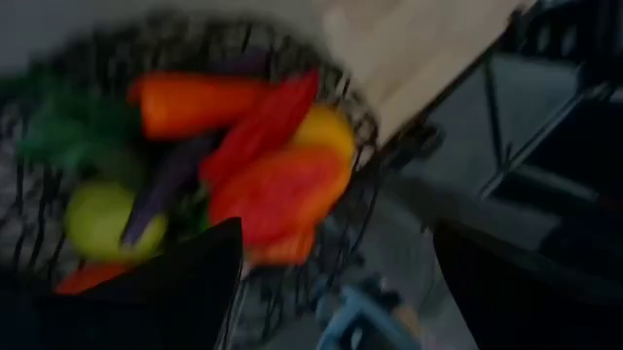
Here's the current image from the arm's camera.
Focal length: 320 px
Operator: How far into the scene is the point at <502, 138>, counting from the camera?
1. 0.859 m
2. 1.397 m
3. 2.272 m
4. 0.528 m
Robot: 3.
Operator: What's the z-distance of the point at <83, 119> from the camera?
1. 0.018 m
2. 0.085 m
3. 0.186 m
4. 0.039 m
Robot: 3.
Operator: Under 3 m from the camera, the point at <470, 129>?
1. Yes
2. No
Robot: 1.
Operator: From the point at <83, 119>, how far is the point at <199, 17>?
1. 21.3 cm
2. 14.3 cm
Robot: 2.
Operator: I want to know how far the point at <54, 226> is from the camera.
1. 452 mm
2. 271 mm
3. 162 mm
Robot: 2.
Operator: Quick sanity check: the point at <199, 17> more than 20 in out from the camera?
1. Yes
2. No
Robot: 2.
